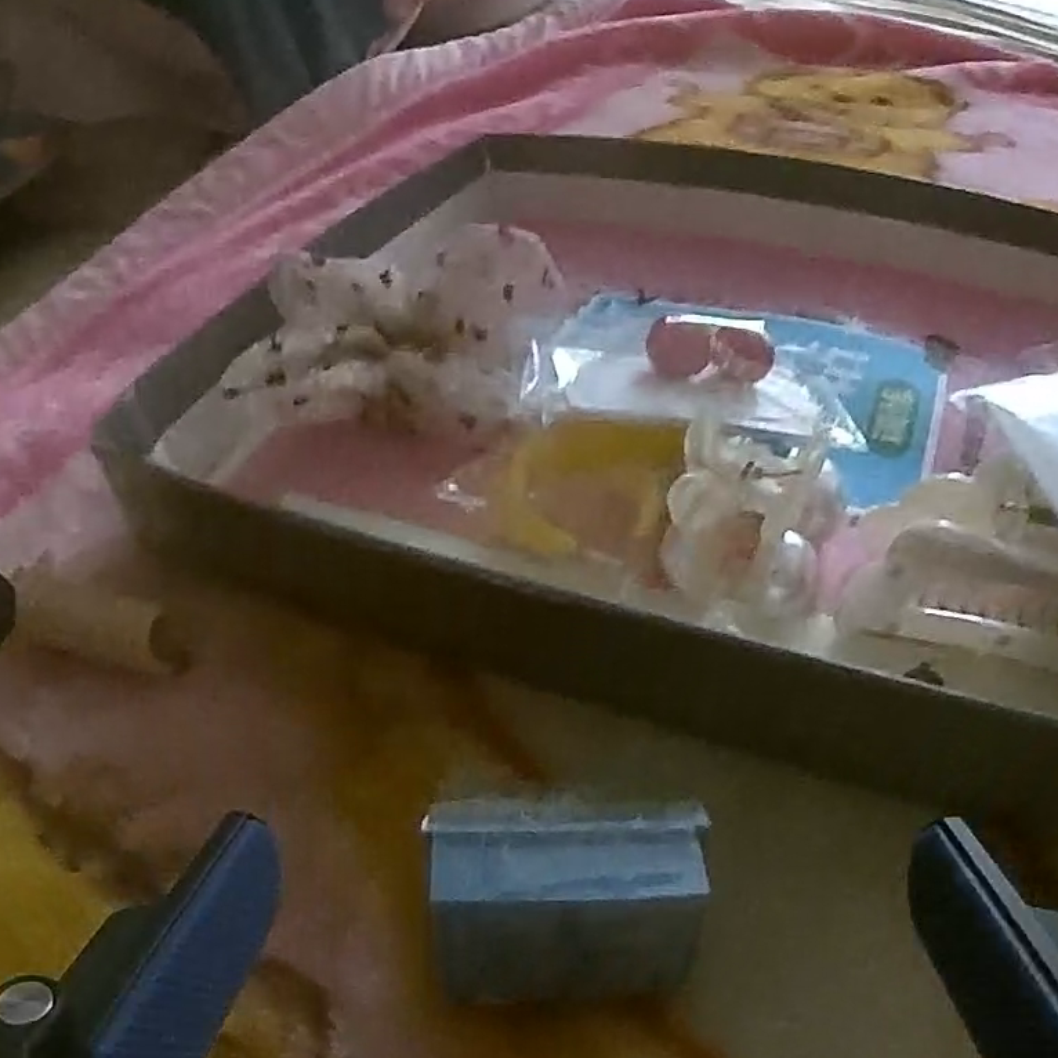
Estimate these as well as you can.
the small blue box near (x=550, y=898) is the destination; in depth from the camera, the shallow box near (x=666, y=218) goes closer
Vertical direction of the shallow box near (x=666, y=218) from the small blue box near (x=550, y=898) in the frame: up
